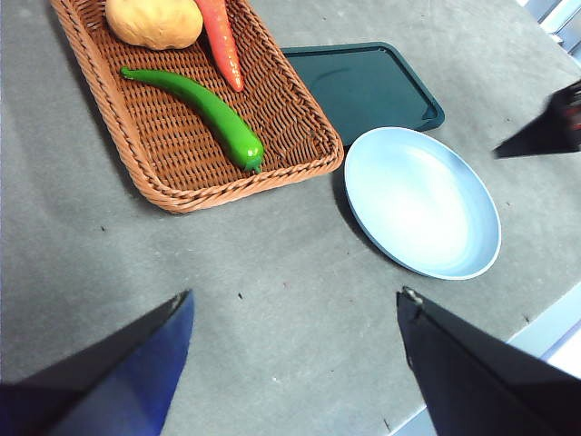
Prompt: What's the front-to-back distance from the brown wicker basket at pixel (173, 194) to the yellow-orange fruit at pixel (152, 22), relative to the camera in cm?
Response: Roughly 9.2 centimeters farther from the camera.

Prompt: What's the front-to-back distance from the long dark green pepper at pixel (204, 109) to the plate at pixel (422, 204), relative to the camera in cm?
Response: Roughly 9.0 centimeters farther from the camera.

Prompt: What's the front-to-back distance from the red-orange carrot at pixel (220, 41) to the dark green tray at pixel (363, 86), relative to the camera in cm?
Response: Roughly 11.9 centimeters farther from the camera.

